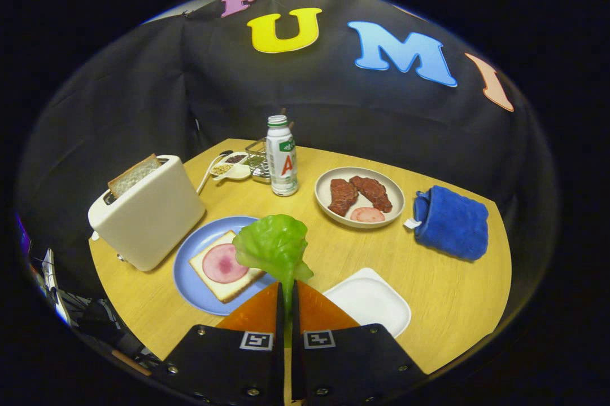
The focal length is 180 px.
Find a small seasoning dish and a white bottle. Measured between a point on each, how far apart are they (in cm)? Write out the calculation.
Small seasoning dish: pixel (230, 167), depth ≈ 52.4 cm
White bottle: pixel (282, 157), depth ≈ 34.8 cm
Gap in the image plane ≈ 16.6 cm
Depth gap = 52.4 − 34.8 = 17.6 cm
Total distance = √(gap in the image plane² + depth gap²) = √(16.6² + 17.6²) = 24.2 cm
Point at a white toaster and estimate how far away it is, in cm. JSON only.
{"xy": [148, 217], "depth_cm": 23.5}
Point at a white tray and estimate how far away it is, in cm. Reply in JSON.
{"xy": [371, 299], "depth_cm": 20.4}
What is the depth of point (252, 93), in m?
0.573
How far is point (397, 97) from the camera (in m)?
0.389
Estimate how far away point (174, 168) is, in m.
0.263
